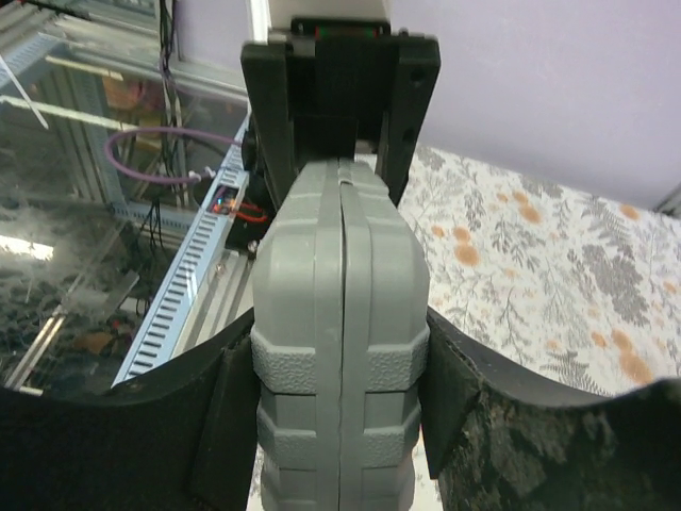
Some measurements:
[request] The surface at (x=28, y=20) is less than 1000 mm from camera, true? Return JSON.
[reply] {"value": true}
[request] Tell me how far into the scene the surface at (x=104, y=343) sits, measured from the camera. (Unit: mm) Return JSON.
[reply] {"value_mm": 408}
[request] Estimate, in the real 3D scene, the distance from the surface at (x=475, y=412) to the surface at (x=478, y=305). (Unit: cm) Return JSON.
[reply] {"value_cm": 49.9}
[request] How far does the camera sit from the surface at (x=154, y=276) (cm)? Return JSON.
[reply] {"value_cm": 46.7}
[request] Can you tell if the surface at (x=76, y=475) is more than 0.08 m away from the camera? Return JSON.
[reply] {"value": false}
